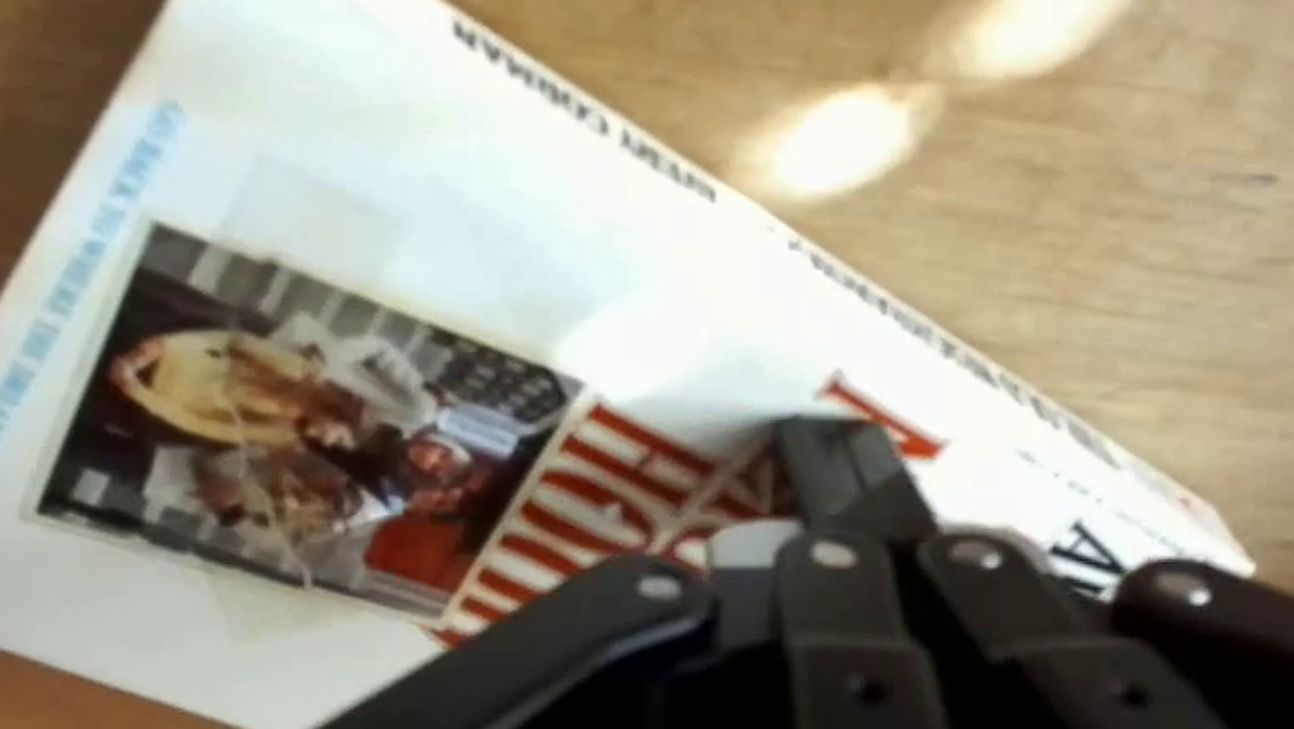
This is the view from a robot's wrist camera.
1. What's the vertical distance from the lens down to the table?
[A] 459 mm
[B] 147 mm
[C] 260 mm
[B] 147 mm
